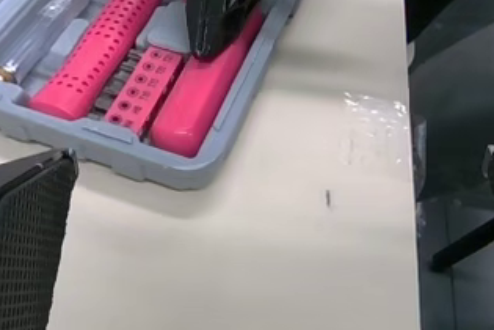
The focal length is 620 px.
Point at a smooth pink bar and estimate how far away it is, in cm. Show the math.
Position in the image: (206, 91)
Opposite edges: (185, 65), (229, 89)
Size in the image = √((229 − 185)² + (89 − 65)²) = 50 px
Actual size ≈ 2.1 cm
Depth = focal length × actual size ÷ size in the image = 620 × 2.1 ÷ 50 = 26.0 cm
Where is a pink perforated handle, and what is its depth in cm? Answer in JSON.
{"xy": [110, 44], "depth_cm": 25.9}
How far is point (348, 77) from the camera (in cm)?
27.6
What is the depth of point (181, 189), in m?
0.232
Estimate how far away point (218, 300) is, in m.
0.206
